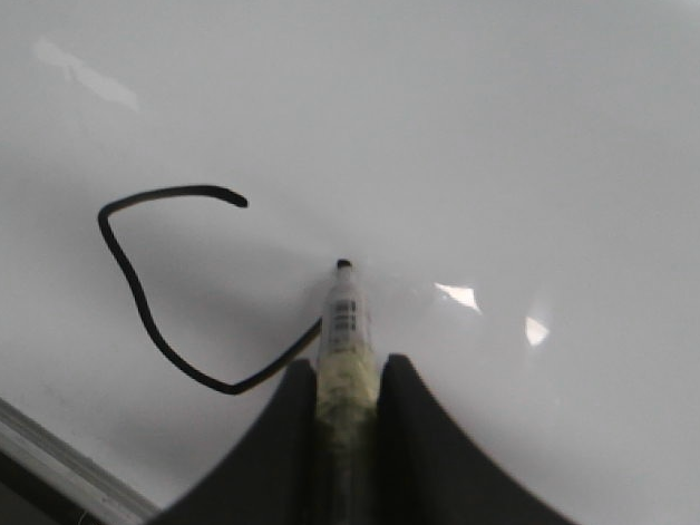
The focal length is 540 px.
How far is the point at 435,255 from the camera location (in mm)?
183

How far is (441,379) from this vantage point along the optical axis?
19.4 centimetres

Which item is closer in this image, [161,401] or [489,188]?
[489,188]

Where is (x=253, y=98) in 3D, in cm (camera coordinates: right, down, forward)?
(-3.2, -5.4, 17.9)

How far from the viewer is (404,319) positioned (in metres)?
0.191

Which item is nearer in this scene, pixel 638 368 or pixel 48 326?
pixel 638 368

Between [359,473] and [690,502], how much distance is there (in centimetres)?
15.1

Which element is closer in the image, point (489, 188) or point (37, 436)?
point (489, 188)

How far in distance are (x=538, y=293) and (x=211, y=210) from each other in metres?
0.114

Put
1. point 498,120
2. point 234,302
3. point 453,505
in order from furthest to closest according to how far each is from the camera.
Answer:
point 234,302 → point 498,120 → point 453,505

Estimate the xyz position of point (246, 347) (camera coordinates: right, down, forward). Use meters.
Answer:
(-0.037, 0.031, 0.199)

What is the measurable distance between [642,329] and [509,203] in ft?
0.189

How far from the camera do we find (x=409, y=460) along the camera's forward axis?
0.081 metres

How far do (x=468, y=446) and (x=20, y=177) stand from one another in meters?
0.188

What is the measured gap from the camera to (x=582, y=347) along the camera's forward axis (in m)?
0.180

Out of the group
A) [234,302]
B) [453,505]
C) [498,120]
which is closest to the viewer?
[453,505]

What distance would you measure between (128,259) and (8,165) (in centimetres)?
5.4

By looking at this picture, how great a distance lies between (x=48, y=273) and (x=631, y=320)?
0.203m

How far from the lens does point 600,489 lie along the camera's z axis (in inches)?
7.43

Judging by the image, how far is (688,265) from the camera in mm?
168

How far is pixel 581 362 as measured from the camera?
18.1cm

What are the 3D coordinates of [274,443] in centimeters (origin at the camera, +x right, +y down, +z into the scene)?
(-1.1, 2.7, 8.2)

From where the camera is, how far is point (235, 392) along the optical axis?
0.203 meters
